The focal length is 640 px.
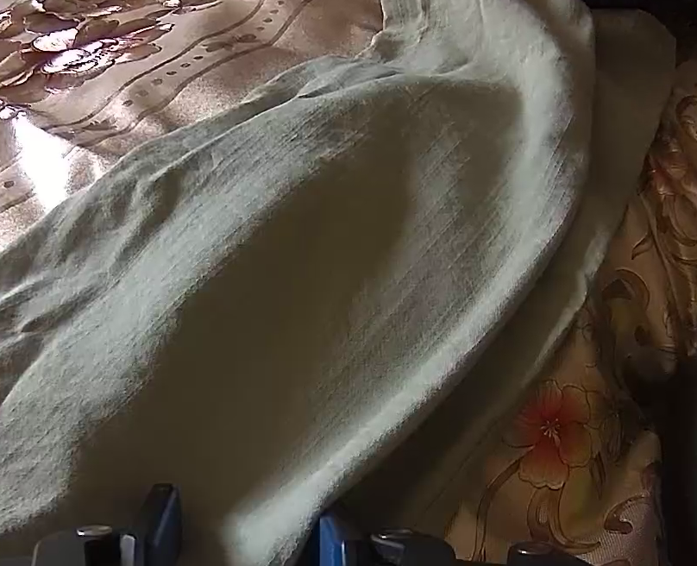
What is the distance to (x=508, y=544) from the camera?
6.08 inches

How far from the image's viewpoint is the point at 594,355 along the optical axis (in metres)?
0.20

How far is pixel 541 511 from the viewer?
16.3cm

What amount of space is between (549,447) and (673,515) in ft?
0.18

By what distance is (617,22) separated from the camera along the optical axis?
1.016 feet

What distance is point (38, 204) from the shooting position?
0.24 metres

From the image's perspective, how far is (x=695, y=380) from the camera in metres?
0.21

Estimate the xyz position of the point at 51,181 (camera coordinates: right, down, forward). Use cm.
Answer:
(-12.3, -4.5, 24.8)

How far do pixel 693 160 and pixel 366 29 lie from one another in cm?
19.4

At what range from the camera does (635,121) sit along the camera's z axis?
0.900ft

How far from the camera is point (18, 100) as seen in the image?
12.60 inches

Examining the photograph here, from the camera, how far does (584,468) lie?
0.17 m

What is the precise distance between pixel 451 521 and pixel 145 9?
1.305 feet

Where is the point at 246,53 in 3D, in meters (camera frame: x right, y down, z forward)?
(-0.052, -0.125, 0.331)

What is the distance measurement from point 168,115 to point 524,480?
220 millimetres

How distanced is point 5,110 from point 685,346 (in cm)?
34.3

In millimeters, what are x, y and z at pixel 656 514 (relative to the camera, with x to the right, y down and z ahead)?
(96, 66, 170)
